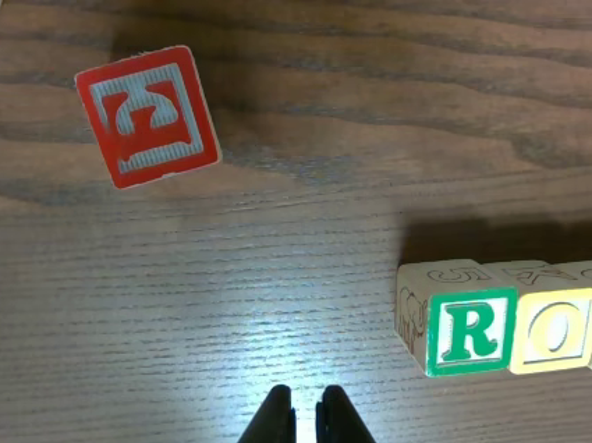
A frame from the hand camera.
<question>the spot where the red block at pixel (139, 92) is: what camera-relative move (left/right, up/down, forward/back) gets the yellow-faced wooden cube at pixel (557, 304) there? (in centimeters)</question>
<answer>Left 12.3 cm / up 5.7 cm / back 3.5 cm</answer>
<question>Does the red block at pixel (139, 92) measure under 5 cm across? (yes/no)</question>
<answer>Yes</answer>
